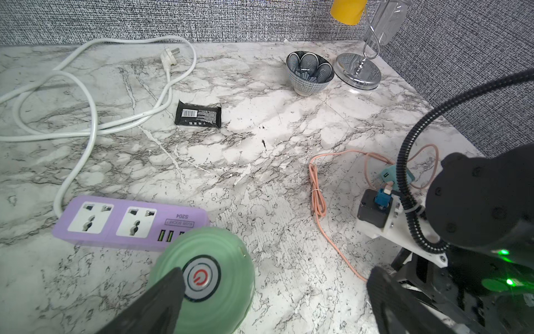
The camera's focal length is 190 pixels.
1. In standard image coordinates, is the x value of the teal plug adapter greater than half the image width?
yes
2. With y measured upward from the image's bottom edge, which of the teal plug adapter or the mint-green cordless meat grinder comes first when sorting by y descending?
the teal plug adapter
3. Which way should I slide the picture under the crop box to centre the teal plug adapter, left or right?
left
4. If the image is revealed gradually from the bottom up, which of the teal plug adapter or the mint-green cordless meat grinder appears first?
the mint-green cordless meat grinder
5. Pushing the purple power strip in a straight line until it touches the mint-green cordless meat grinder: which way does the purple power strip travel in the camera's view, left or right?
right
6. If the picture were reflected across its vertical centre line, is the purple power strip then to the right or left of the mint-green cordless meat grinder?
right
